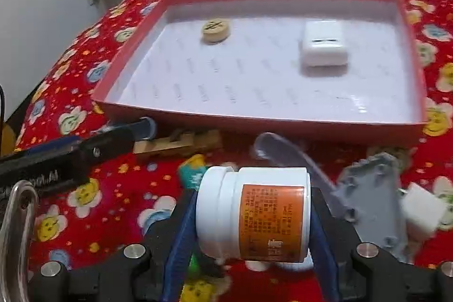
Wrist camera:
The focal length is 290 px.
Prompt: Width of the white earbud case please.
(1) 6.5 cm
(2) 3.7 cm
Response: (2) 3.7 cm

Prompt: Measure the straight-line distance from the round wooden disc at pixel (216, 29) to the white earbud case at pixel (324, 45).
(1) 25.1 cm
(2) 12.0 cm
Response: (2) 12.0 cm

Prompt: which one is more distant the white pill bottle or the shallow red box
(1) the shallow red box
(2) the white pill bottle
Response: (1) the shallow red box

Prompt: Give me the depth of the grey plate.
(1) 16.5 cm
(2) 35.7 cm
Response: (1) 16.5 cm

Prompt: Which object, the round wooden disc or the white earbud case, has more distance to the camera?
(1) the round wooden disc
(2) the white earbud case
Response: (1) the round wooden disc

